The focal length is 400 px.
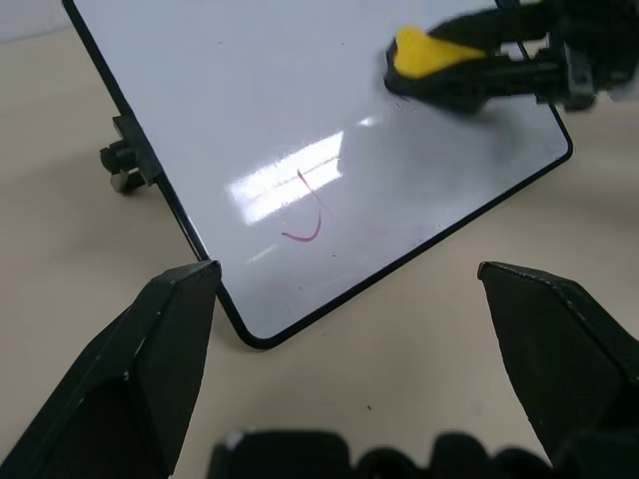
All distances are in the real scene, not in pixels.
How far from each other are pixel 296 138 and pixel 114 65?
9.2cm

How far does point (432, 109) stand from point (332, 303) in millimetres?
140

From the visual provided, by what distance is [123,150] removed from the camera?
0.17 meters

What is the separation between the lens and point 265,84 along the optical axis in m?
0.21

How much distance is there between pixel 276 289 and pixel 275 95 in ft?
0.34

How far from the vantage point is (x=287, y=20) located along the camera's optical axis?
0.22 metres

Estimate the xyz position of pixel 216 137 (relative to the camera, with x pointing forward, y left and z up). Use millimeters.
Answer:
(194, 51, 51)

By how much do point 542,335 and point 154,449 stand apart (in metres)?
0.07

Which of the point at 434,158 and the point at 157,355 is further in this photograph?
the point at 434,158

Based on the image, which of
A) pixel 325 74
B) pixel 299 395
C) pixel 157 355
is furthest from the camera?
pixel 325 74

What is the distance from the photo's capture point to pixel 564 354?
7.1 centimetres

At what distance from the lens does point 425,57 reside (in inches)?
8.76

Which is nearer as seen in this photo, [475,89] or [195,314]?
[195,314]

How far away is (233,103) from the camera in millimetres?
200

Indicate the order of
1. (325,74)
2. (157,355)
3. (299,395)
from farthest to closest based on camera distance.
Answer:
(325,74) > (299,395) > (157,355)

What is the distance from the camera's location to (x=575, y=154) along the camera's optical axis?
11.68 inches

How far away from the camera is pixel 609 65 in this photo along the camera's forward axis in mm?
196

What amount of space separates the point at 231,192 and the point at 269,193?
0.02 meters

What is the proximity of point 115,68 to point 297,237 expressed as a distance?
0.12 meters

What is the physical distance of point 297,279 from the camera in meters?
0.20

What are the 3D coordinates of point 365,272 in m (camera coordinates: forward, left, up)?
(0.212, -0.025, -0.017)

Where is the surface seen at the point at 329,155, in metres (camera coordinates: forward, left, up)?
(0.215, -0.006, 0.047)

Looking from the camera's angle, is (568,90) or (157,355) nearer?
(157,355)
